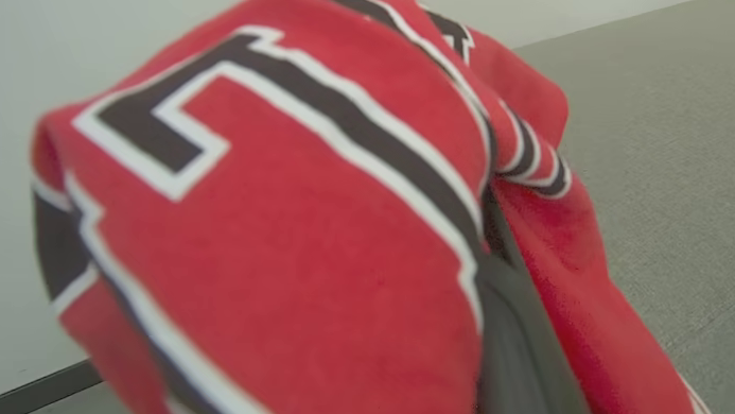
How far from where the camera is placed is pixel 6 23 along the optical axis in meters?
0.548

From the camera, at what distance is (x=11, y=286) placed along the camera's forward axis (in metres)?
0.701

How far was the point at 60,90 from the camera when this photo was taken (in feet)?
1.972

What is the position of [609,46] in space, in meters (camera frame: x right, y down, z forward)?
(0.276, -0.184, 0.562)

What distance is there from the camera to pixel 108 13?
579 millimetres

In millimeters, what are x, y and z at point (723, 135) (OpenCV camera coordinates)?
(289, -57, 393)

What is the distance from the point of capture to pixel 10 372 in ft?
2.498

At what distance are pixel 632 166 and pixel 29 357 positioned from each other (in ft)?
2.624

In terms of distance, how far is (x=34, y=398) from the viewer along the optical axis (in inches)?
29.10

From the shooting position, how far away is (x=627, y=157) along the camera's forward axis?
0.380 m

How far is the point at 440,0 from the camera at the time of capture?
2.379 feet

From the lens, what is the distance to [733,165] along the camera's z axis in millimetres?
368

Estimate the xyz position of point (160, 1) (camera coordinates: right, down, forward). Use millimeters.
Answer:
(-231, -231, 594)
